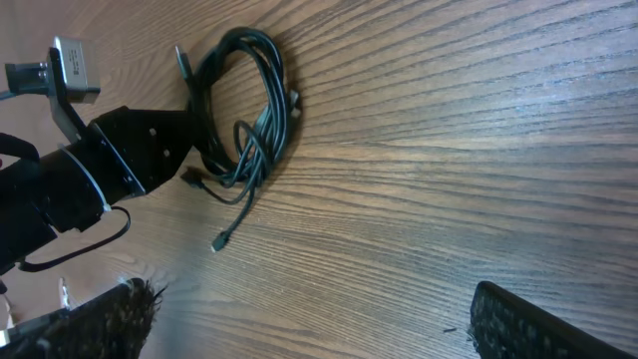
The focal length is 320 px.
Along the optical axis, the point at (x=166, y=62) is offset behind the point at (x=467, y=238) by 176 millimetres.
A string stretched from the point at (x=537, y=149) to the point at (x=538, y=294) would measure 78 millimetres.
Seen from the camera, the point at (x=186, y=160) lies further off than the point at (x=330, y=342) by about 98 millimetres.
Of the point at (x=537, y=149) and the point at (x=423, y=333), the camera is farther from the point at (x=423, y=333).
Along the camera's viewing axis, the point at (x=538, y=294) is 173 millimetres out.
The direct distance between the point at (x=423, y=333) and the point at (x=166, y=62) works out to 372 millimetres.
